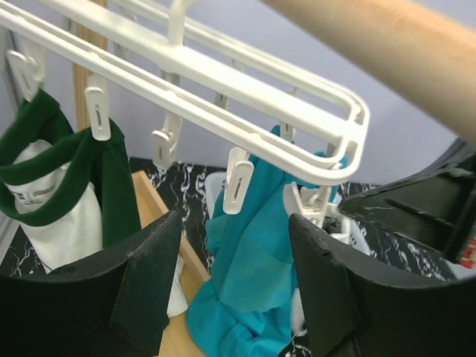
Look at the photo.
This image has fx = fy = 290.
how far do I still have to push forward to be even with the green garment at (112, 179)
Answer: ~9.8 centimetres
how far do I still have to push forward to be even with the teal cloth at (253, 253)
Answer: ~9.5 centimetres
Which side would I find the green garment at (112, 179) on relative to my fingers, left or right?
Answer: left
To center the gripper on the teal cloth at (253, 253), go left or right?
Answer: right
